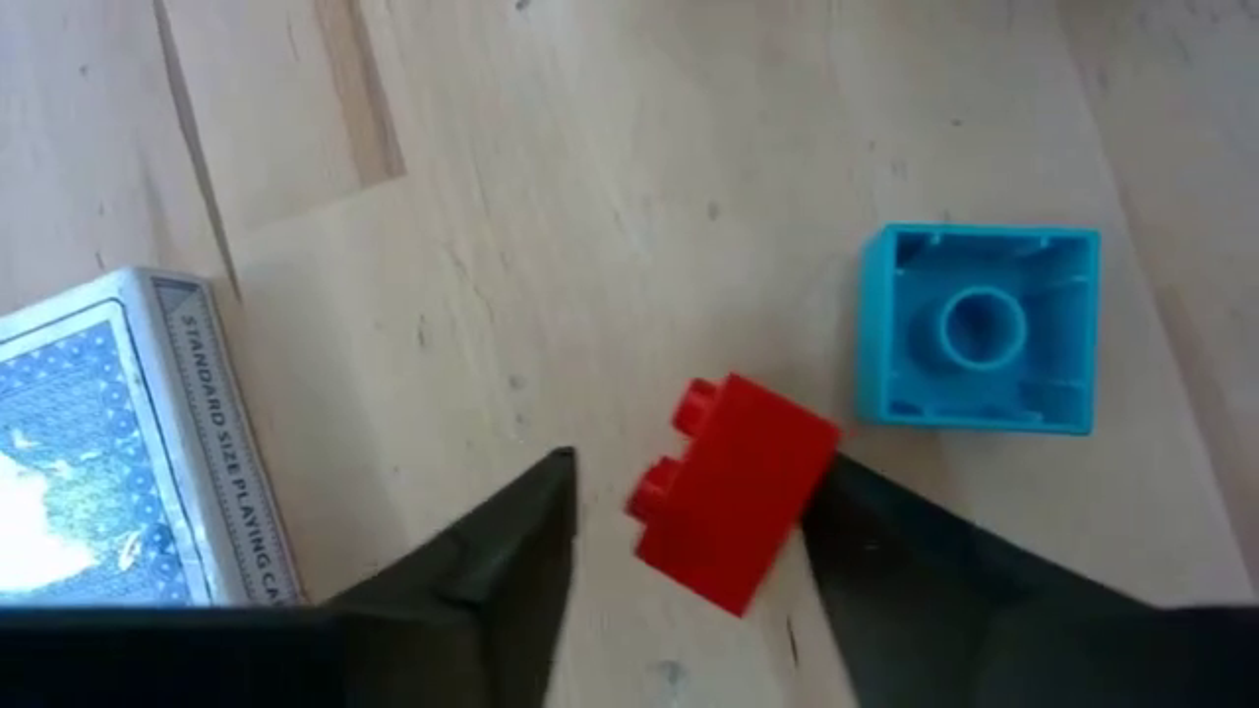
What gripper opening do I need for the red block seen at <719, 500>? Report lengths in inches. 0.7 in wide.
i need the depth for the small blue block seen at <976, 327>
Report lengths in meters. The depth is 0.104 m.
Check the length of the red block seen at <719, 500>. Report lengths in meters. around 0.030 m
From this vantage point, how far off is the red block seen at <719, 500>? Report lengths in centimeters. Around 9.2 cm.
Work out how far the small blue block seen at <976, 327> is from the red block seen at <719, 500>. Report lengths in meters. I'd say 0.052 m.
